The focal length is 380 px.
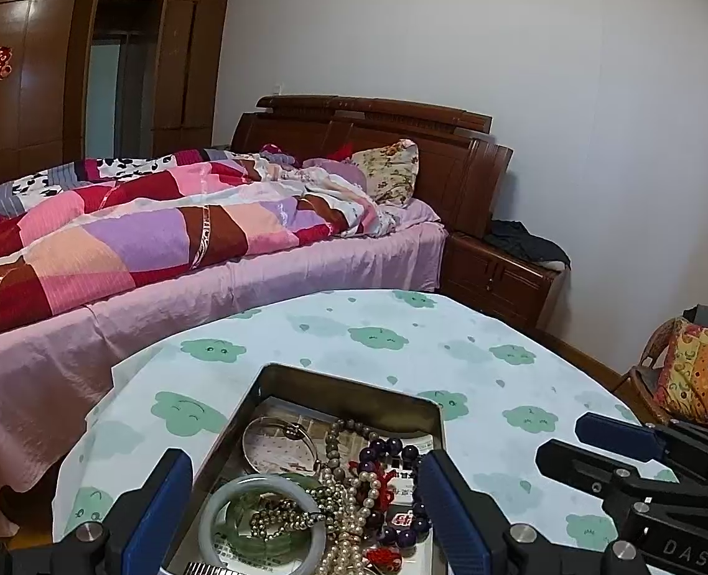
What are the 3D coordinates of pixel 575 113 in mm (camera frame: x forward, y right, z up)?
(1537, 1112, 908)

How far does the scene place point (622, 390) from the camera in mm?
1013

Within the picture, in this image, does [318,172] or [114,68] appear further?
[114,68]

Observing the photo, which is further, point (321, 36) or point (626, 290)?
point (321, 36)

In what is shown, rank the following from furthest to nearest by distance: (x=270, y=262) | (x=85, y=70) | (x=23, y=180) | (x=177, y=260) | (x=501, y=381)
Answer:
(x=85, y=70) → (x=23, y=180) → (x=270, y=262) → (x=177, y=260) → (x=501, y=381)

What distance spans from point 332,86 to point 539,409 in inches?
100.59

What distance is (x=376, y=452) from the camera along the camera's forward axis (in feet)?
0.870

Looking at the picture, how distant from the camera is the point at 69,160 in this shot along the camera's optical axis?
227.0 cm

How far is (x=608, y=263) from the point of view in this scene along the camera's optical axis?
5.229ft

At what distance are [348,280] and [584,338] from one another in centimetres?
134.1

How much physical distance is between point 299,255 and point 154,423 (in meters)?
0.915

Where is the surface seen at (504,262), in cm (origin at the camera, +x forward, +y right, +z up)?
(158.3, 65.4, 12.6)

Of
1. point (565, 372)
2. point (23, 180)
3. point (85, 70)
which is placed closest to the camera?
point (565, 372)

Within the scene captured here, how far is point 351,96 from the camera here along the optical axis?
2.330 meters

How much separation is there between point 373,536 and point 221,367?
0.211m

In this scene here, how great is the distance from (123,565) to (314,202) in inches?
54.67

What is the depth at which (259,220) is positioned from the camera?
3.673ft

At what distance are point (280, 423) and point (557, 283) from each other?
160.3 cm

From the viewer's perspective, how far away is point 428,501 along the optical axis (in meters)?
0.099

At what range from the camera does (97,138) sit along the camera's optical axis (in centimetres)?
299.4

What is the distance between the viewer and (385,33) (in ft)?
6.741

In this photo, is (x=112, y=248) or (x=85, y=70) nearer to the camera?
(x=112, y=248)

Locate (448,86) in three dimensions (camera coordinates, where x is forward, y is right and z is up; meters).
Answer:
(1.918, 0.560, 1.156)
